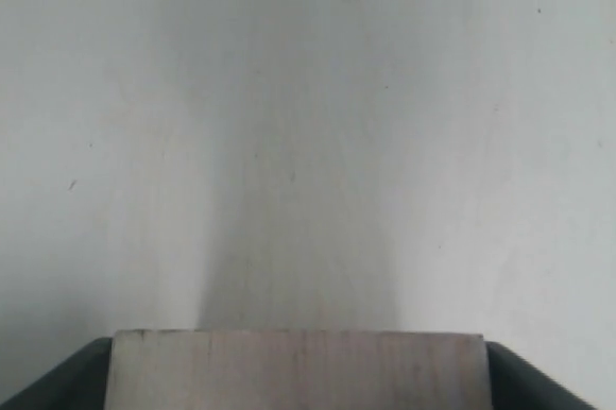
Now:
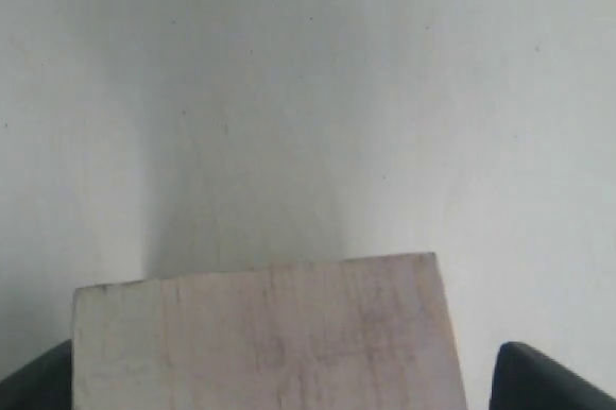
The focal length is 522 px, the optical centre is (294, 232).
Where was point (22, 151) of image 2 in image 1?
[102, 171]
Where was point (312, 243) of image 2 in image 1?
[362, 299]
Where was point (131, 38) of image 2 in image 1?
[217, 81]
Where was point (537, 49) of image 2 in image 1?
[600, 143]
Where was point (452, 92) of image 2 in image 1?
[514, 173]
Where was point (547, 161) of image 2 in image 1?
[599, 253]
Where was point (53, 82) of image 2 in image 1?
[140, 111]
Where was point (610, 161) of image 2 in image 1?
out of view
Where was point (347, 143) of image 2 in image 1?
[407, 207]
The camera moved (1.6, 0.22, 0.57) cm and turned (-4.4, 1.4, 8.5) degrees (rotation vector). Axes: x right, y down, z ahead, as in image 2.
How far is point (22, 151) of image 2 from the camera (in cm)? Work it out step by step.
Same point in image 1: (102, 171)
Lens distortion: small
Corrected for the turn = (102, 171) rotated by (4.4, -1.4, -8.5) degrees = (75, 160)
Parallax in x = 75 - 22 = 53 px
Pixels from centre = 75 - 294 = -219 px
Depth = (focal length * move right - pixels from centre * move ahead) / parallax = (522 * 1.6 - (-219) * 0.57) / 53 = (835.2 - (-124.83)) / 53 = 960.03 / 53 = 18.1 cm
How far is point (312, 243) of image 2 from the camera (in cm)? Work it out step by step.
Same point in image 1: (362, 299)
Lens distortion: small
Corrected for the turn = (362, 299) rotated by (4.4, -1.4, -8.5) degrees = (355, 249)
Parallax in x = 355 - 312 = 43 px
Pixels from centre = 355 - 294 = 61 px
Depth = (focal length * move right - pixels from centre * move ahead) / parallax = (522 * 1.6 - 61 * 0.57) / 43 = (835.2 - 34.77) / 43 = 800.43 / 43 = 18.6 cm
